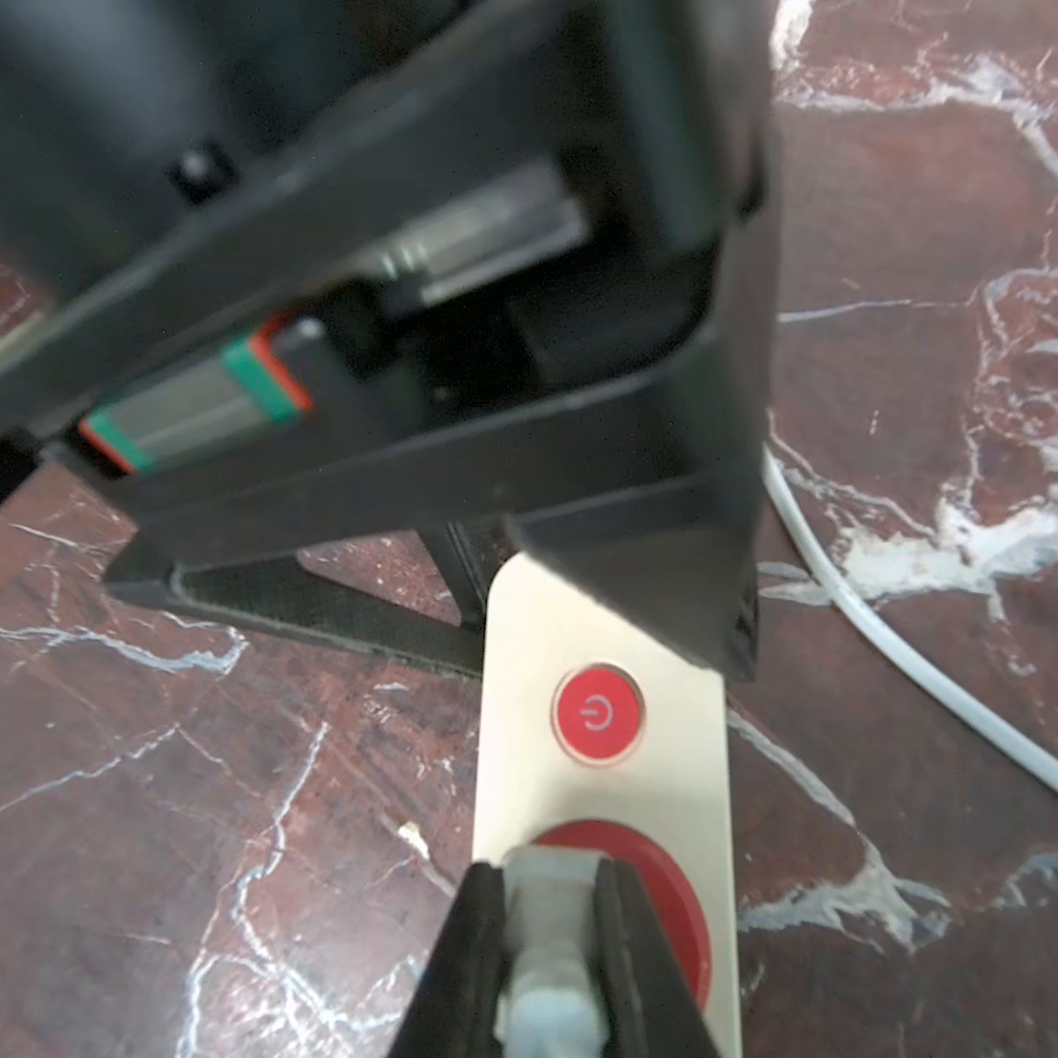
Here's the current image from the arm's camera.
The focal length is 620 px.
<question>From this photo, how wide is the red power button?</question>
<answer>around 1.7 cm</answer>
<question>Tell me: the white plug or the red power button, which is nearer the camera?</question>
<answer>the white plug</answer>
